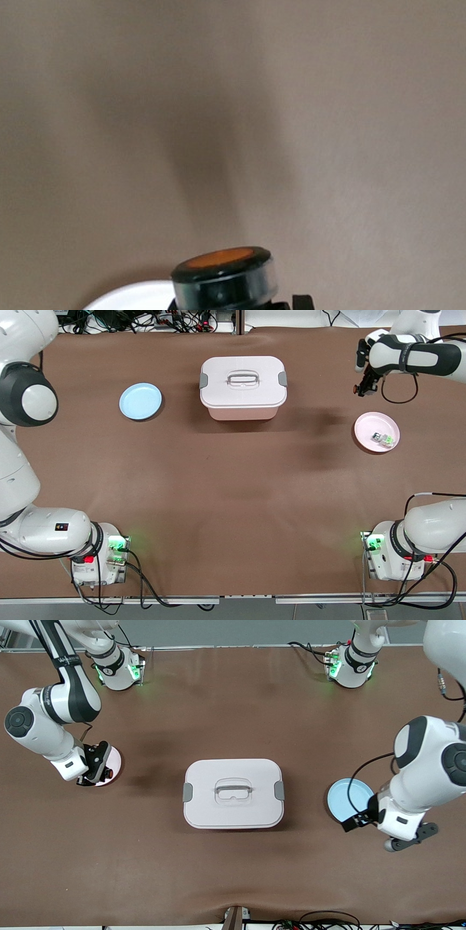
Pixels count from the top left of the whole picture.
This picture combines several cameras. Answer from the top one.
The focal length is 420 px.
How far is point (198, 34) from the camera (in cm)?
30.5
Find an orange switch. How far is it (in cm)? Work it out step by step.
Pixel: (224, 286)
Edge pixels: (176, 294), (275, 271)
Apparent size = sqrt((275 - 176)^2 + (294 - 271)^2) = 102 px
Real size: about 3.2 cm
Distance from the camera = focal length * real size / apparent size = 420 * 3.2 / 102 = 13.2 cm
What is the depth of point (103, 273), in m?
0.318
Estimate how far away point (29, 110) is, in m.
0.313
